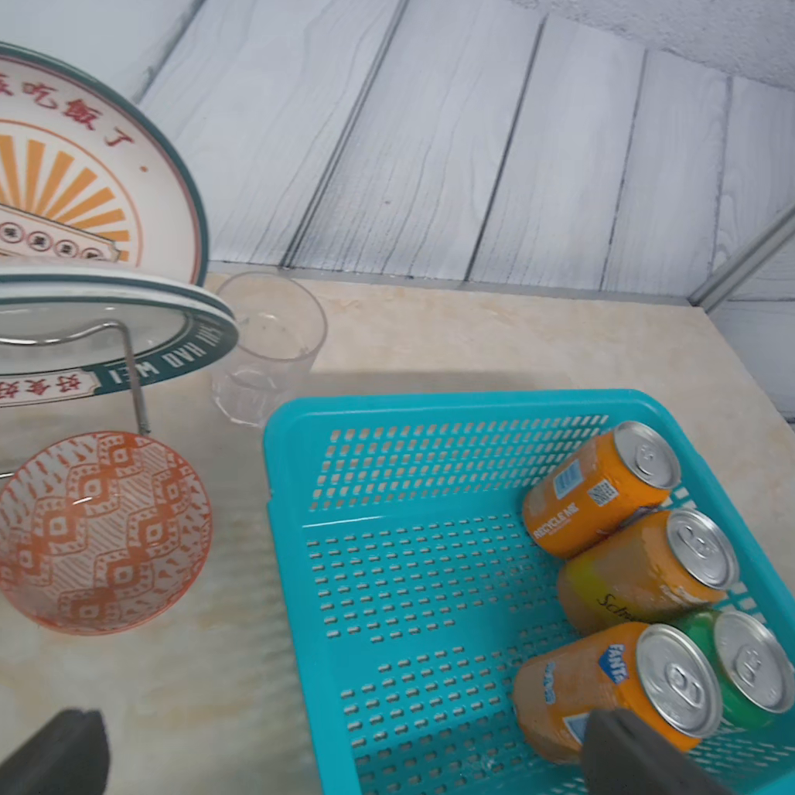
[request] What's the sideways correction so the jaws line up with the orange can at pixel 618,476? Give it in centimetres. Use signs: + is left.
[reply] -20.2
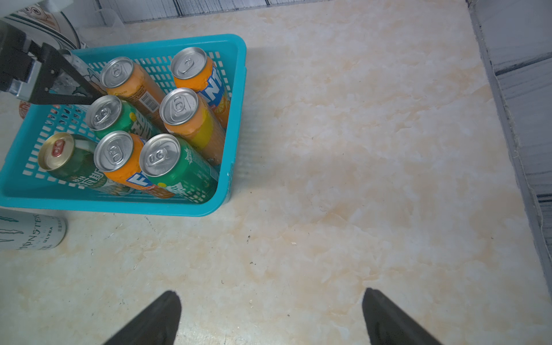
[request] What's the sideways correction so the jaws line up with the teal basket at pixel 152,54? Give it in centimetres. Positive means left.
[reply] 20.8
